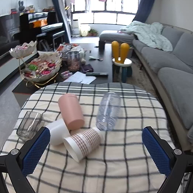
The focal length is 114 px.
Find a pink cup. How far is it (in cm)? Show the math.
Location: (71, 111)
Edge pixels: (61, 115), (81, 108)
Size in pixels = √((81 - 61)² + (115 - 108)²) = 21 px
Actual size ≈ 6.7 cm
Depth = focal length × actual size / size in pixels = 114 × 6.7 / 21 = 36.4 cm
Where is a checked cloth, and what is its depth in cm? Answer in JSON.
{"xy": [113, 171], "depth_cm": 24.3}
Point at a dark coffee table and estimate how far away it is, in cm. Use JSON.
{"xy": [100, 64], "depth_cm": 93.7}
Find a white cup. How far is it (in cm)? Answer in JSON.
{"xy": [57, 133], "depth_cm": 27.7}
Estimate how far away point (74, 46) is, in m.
1.066
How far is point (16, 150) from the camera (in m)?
0.062
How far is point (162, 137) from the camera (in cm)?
31.3
